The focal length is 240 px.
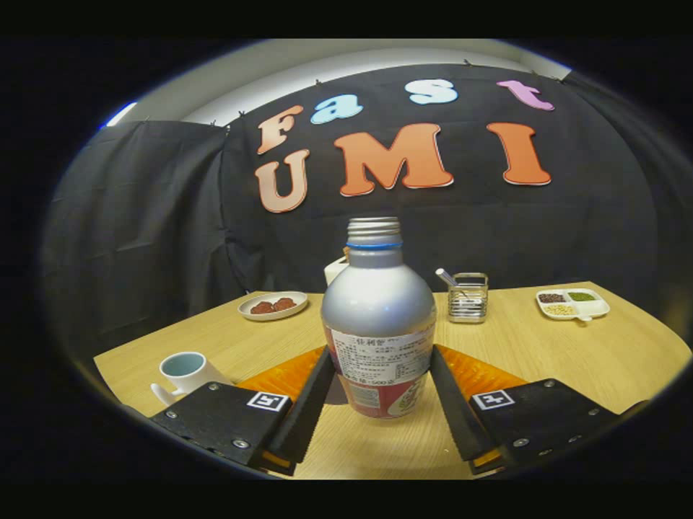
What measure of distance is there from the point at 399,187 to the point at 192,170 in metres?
0.930

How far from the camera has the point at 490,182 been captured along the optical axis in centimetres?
57.9

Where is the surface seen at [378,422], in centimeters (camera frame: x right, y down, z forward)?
(2.9, 20.9, 20.2)

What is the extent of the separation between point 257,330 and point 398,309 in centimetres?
52.9

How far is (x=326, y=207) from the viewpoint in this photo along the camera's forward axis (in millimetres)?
835

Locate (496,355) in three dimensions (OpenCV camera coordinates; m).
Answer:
(0.222, 0.167, 0.276)

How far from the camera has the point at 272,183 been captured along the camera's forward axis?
910 millimetres

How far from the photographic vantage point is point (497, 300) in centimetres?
46.9

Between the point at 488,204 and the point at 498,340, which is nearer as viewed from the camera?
the point at 498,340

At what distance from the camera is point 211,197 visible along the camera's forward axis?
0.928 meters

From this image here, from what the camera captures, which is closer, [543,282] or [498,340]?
[498,340]

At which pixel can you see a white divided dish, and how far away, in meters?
(572, 303), 0.314 meters

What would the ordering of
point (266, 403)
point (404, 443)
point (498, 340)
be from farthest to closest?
1. point (498, 340)
2. point (404, 443)
3. point (266, 403)

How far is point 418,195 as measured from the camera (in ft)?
2.258

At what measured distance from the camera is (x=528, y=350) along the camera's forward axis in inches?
10.09

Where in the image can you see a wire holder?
(468, 297)

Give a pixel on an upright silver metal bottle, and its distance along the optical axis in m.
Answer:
(378,316), 0.103 m

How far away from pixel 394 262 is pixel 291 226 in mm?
860

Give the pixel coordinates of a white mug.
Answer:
(185, 371)

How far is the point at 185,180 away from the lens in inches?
32.67

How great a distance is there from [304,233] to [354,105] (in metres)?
0.600
